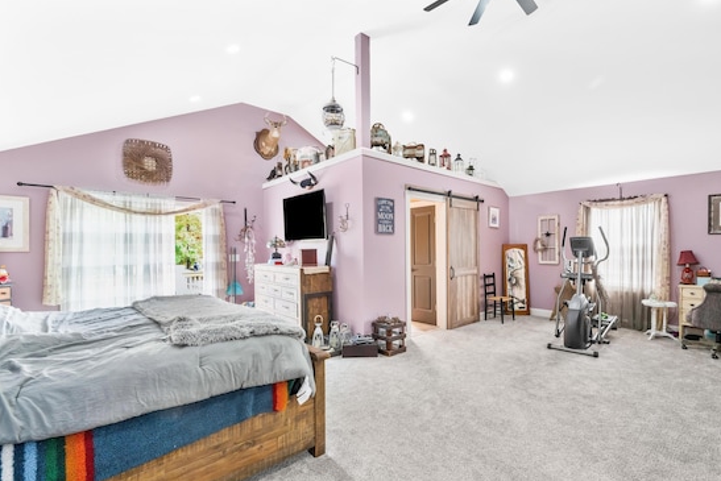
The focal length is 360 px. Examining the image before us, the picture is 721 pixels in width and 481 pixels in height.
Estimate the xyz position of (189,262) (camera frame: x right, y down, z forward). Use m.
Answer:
(-3.11, 0.42, 6.75)

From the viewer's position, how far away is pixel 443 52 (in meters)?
4.15

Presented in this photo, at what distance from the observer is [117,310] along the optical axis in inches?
109

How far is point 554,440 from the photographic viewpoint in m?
2.09

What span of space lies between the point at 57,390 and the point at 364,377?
2341 mm

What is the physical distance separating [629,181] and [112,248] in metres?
7.19

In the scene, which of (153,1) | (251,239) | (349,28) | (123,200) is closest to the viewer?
(153,1)

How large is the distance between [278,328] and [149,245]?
160 inches

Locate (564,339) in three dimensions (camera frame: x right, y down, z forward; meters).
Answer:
(2.28, 1.10, 3.88)

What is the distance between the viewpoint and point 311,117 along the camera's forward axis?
634 centimetres

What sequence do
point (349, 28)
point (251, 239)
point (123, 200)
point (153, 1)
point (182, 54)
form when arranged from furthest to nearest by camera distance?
point (251, 239)
point (123, 200)
point (349, 28)
point (182, 54)
point (153, 1)

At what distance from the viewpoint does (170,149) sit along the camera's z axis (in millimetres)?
5392

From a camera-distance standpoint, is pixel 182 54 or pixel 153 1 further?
pixel 182 54

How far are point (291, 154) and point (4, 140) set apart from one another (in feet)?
10.2

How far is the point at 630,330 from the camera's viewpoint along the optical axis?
16.1 ft

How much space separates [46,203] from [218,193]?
2.00 meters

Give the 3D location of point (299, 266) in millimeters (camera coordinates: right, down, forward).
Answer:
(-743, 332, 4533)

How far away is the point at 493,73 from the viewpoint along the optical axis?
421 cm

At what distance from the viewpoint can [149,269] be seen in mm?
5115

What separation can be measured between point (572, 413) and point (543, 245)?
158 inches

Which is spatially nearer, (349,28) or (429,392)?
(429,392)

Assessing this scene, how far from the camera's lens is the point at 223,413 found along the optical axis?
1.67 metres

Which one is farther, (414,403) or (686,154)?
(686,154)
